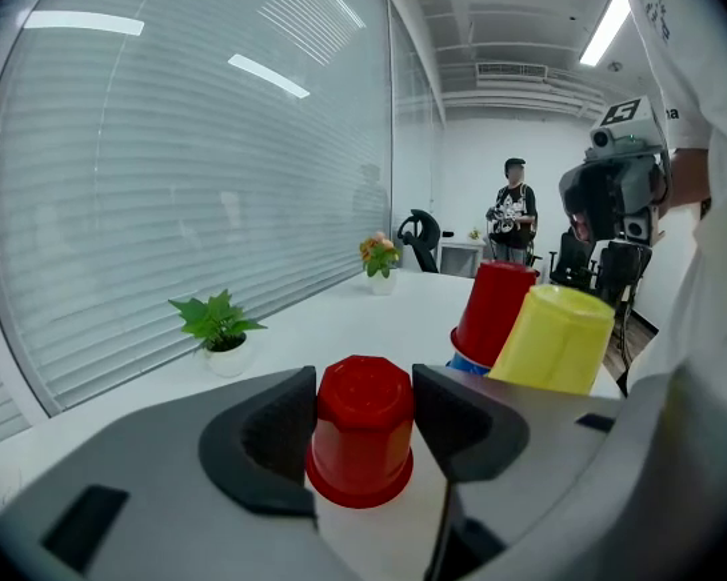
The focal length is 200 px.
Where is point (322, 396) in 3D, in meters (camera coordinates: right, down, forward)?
(-0.019, 0.050, 0.088)

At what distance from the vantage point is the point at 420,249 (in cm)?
75.3

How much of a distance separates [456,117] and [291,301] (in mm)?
3534

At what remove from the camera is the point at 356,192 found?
604 millimetres

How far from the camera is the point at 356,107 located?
495 millimetres

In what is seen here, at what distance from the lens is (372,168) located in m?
0.662

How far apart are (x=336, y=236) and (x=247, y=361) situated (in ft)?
1.376

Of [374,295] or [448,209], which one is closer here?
[374,295]

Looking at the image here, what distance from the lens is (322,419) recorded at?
8.6cm

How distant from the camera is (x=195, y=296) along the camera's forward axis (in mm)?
260

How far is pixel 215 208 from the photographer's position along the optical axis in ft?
0.847

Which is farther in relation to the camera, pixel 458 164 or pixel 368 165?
pixel 458 164

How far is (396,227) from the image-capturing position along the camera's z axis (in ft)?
3.120

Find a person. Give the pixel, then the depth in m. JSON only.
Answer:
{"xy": [512, 209], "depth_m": 1.577}

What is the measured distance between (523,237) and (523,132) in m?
1.915

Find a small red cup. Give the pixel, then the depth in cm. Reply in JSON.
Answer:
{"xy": [364, 428], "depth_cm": 8.2}

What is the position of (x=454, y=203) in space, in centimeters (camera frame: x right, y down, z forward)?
(136.0, -128.3, 266.0)

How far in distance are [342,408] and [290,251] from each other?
39.6cm

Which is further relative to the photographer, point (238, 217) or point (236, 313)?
point (238, 217)

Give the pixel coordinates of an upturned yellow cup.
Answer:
[555, 340]
